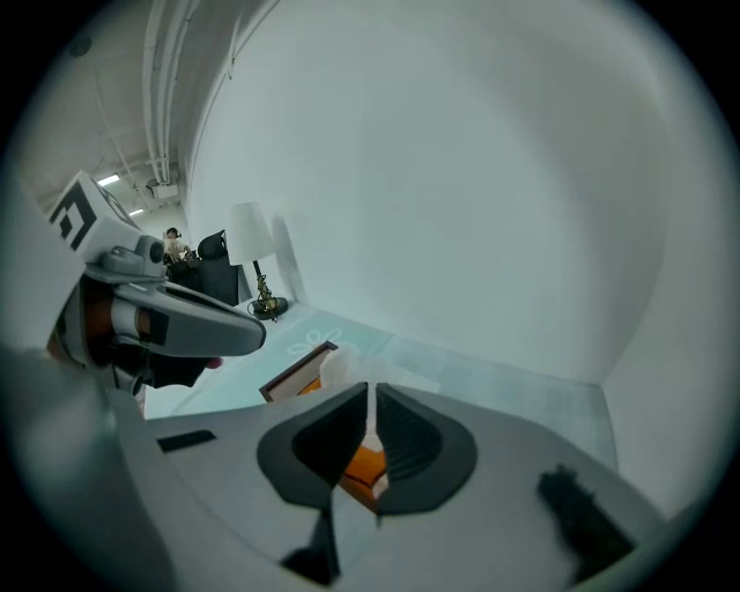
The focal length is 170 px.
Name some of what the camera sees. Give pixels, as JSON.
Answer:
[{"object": "tissue", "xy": [343, 363]}]

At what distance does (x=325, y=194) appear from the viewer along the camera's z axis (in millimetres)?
382

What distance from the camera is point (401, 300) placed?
386mm

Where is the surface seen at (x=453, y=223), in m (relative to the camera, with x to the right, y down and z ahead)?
(0.137, -0.120, 0.261)

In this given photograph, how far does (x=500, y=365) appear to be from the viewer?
11.72 inches

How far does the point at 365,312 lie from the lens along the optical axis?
0.470 meters

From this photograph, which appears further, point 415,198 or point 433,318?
point 433,318

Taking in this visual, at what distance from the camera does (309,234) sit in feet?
1.544

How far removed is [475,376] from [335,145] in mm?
562

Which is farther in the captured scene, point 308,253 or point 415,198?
point 308,253

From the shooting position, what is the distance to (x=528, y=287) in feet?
0.740

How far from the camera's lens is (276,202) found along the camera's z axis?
50.1 centimetres

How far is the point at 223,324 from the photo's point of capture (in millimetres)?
91

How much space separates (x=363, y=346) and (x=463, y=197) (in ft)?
1.201

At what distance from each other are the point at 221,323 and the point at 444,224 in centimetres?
31.6

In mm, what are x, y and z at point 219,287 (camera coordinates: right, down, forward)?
(-1067, -63, 1003)

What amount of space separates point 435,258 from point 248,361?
513 millimetres

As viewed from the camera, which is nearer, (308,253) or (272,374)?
(272,374)
